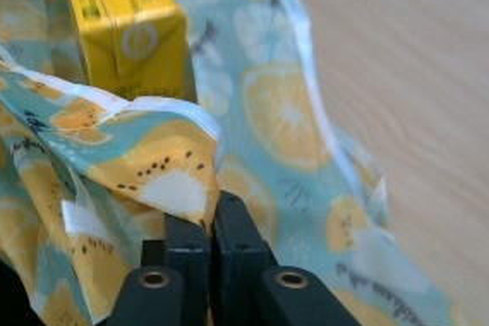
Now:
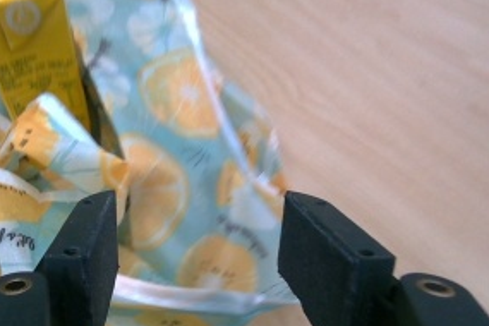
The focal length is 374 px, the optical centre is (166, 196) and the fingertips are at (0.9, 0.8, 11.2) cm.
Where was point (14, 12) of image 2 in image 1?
[131, 37]
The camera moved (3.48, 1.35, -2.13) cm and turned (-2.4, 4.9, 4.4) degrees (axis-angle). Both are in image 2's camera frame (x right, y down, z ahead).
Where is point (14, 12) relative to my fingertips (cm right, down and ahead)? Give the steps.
Match in image 1: (131, 37)
Lens distortion: small
Corrected for the turn = (131, 37) rotated by (2.4, -4.9, -4.4) degrees = (84, 20)
Shift in x = 84 − 14 = 70 px
Pixels from centre = 84 − 166 = -82 px
Depth = (focal length × move right − pixels from centre × move ahead) / shift = (374 × 3.48 − (-82) × (-2.13)) / 70 = (1301.52 − 174.66) / 70 = 1126.86 / 70 = 16.1 cm
Right of the camera ≈ -6.6 cm
Down from the camera ≈ -8.1 cm
From the fingertips = (right, down, depth) − fingertips = (-6.6, -8.1, 16.1) − (0.9, 0.8, 11.2) = (-7.5, -8.9, 4.9) cm
Between the fingers? no
